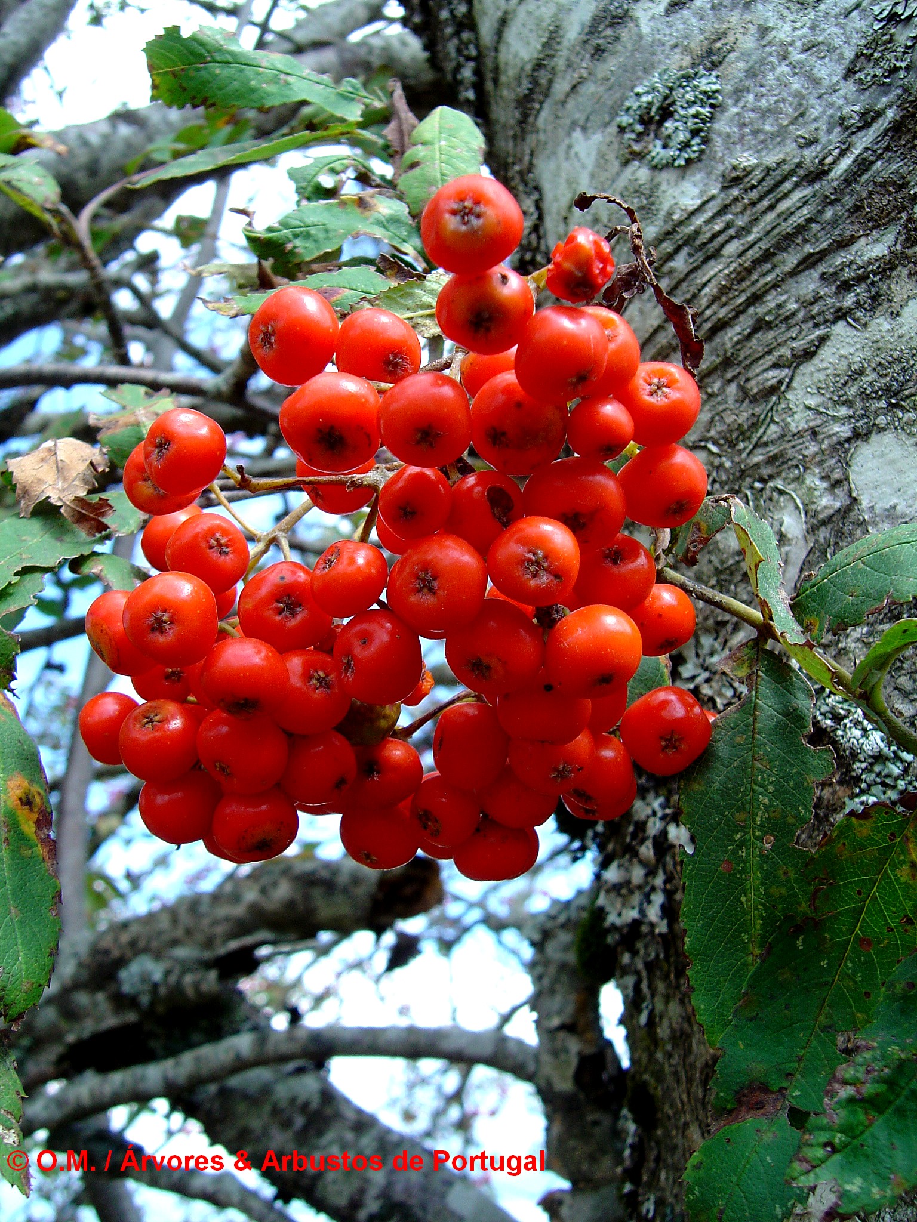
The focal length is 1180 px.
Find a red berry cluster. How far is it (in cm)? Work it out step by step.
Pixel: (442, 580)
Edges: (217, 854), (613, 263)
Size in pixels = sqrt((613 - 217)^2 + (854 - 263)^2) = 711 px
Real size ≈ 6.5 cm
Depth = focal length * real size / size in pixels = 1180 * 6.5 / 711 = 10.8 cm
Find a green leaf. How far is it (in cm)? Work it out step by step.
Pixel: (747, 832)
Edges: (710, 1045), (777, 656)
Size in pixels = sqrt((777 - 710)^2 + (1045 - 656)^2) = 395 px
Real size ≈ 3.8 cm
Depth = focal length * real size / size in pixels = 1180 * 3.8 / 395 = 11.4 cm
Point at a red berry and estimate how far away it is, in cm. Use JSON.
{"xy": [516, 426], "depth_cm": 10.1}
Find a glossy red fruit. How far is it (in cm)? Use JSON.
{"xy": [577, 499], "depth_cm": 10.2}
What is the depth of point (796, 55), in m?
0.155
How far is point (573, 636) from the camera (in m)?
0.100
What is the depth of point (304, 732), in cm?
11.1
